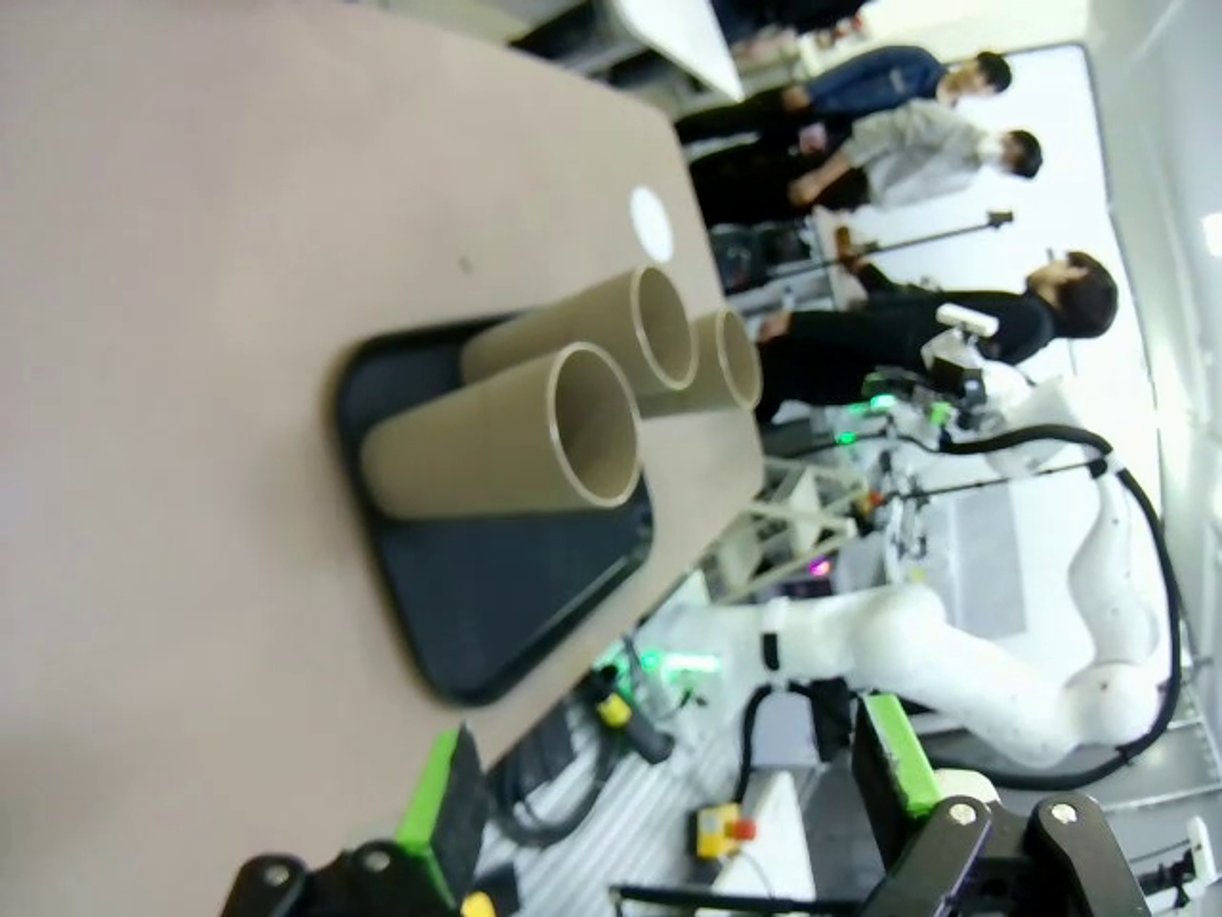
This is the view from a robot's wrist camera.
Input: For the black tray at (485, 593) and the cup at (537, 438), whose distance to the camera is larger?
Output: the black tray
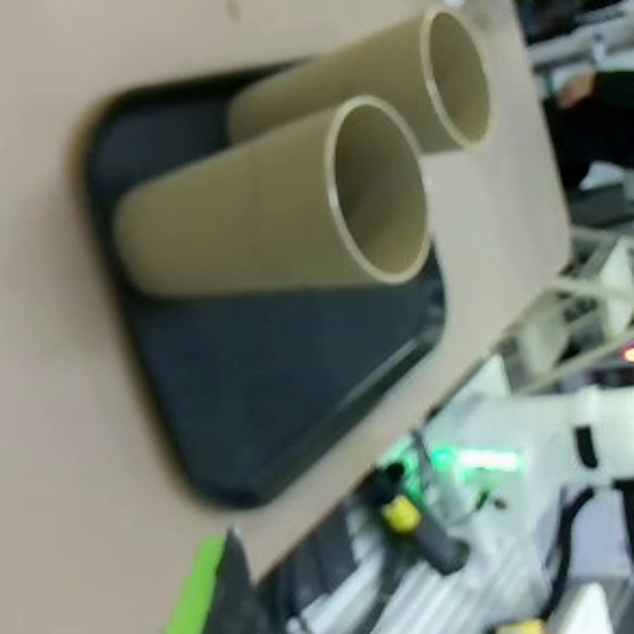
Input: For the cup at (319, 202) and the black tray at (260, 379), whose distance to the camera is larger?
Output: the black tray
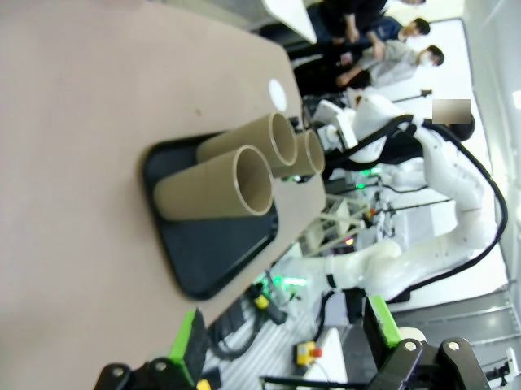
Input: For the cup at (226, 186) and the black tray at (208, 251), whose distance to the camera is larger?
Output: the black tray
